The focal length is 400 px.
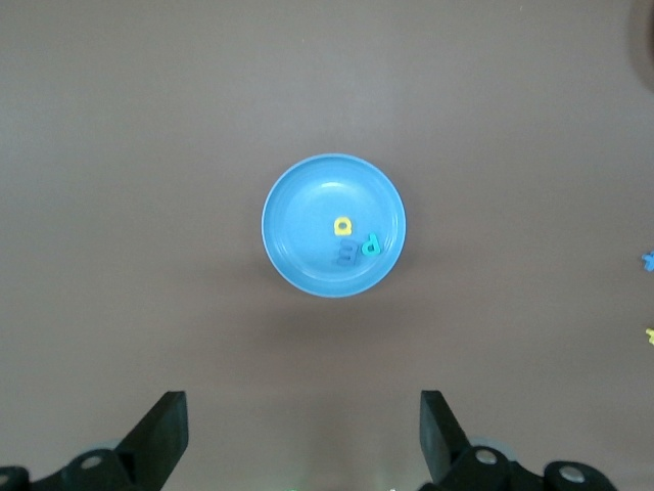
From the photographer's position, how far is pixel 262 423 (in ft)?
2.063

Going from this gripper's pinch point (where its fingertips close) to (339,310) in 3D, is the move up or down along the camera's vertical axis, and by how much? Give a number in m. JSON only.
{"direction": "down", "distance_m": 0.028}

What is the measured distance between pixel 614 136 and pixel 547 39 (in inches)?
6.41

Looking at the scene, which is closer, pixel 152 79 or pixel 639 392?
pixel 152 79

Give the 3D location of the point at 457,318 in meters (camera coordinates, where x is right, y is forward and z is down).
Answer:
(0.191, 0.593, 0.103)

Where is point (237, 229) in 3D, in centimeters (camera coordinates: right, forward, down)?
(-13.3, 56.8, -2.9)

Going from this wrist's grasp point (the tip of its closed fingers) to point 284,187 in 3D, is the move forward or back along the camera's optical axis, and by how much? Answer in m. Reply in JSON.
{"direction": "forward", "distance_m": 0.379}

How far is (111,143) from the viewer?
54.5cm

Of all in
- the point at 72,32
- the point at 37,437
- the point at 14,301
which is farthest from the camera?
the point at 37,437

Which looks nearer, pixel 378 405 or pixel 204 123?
pixel 204 123

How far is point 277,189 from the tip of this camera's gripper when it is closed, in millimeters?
405

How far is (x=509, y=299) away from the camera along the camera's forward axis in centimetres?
58.7

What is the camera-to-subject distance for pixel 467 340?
60.0 centimetres

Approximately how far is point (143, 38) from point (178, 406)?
0.541m

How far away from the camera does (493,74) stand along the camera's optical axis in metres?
0.526

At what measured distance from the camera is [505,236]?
569 millimetres

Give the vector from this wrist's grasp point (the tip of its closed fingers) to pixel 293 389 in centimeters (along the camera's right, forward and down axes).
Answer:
(-4.6, 45.2, 15.5)

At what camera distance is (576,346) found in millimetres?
602

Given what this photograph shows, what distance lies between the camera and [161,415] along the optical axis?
129 mm

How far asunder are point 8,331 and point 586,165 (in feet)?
2.897

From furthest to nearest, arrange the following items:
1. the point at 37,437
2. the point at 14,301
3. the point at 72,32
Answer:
the point at 37,437 > the point at 14,301 > the point at 72,32

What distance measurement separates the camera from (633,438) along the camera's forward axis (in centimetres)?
63.2

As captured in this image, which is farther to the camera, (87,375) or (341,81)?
(87,375)

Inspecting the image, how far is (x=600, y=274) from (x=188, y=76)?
650mm

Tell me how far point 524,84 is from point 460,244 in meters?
0.232

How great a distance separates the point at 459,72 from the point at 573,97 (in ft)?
0.528

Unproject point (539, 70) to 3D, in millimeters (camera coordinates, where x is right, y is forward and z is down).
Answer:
(280, 526, -241)
